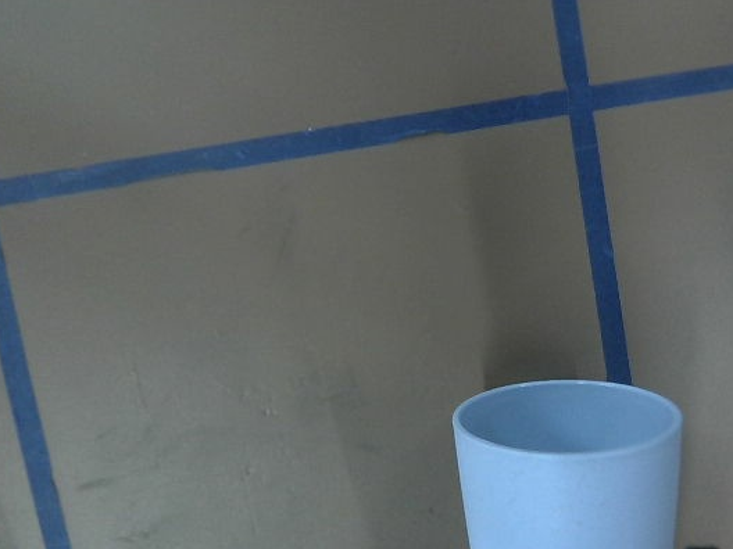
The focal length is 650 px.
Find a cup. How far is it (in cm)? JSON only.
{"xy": [571, 462], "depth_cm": 19.4}
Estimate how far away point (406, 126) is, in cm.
25.1
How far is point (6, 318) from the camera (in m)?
0.248
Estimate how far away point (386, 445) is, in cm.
26.3
